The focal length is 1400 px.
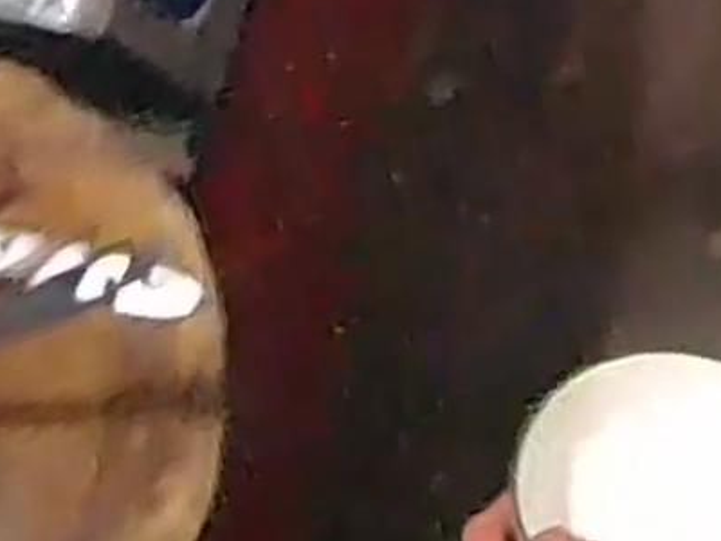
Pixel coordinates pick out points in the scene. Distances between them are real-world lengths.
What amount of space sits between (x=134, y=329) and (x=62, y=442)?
58mm

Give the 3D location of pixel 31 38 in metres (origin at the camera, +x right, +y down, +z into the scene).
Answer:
(-0.155, -0.112, 0.711)

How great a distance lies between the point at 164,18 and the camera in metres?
0.723

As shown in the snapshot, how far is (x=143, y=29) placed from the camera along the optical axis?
28.32 inches

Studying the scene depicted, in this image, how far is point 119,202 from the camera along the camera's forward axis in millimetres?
699

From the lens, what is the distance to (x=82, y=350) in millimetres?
674

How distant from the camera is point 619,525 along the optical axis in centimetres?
60.9

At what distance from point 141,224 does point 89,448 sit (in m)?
0.105

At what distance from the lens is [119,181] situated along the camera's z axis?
708 mm

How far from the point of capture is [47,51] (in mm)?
712

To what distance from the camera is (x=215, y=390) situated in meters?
0.677

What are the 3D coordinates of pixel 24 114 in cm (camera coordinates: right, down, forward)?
(-15.8, -7.6, 71.5)

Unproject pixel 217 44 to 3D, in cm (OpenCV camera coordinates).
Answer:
(-7.1, -11.6, 73.6)

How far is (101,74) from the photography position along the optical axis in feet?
2.347

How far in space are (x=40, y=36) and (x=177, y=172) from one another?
9.2 centimetres
